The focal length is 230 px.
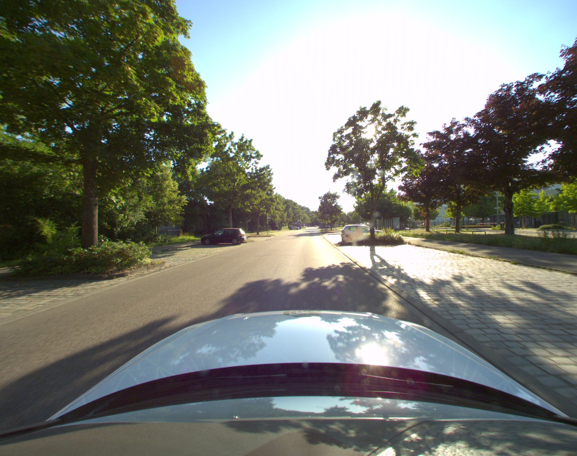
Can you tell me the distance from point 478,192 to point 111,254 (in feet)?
99.8

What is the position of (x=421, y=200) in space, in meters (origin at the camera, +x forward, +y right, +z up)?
(30.06, 17.78, 3.69)

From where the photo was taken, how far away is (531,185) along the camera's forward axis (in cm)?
1727

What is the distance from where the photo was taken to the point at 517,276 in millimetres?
5798

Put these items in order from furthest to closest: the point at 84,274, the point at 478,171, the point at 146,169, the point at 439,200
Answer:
the point at 439,200 > the point at 478,171 > the point at 146,169 > the point at 84,274

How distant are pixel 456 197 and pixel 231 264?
25.9 m

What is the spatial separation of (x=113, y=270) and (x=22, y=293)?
204cm

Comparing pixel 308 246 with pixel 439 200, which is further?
pixel 439 200

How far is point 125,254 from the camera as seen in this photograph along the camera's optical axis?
8.47 metres

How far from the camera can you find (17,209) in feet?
42.1

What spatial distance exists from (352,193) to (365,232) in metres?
4.56

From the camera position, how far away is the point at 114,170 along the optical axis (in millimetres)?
9085

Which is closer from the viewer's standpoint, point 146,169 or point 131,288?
point 131,288

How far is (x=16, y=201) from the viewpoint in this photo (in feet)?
38.6

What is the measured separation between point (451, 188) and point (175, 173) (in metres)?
27.8

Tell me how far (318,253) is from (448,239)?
377 inches

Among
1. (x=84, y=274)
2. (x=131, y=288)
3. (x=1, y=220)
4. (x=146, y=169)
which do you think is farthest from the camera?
(x=1, y=220)

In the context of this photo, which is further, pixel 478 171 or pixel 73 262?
pixel 478 171

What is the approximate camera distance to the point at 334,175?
1904 centimetres

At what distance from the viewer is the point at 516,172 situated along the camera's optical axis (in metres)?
15.8

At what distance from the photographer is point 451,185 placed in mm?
24593

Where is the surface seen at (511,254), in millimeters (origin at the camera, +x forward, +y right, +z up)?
(8677, 8723, -1017)

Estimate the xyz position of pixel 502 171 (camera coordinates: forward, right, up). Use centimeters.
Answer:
(1701, 1653, 428)
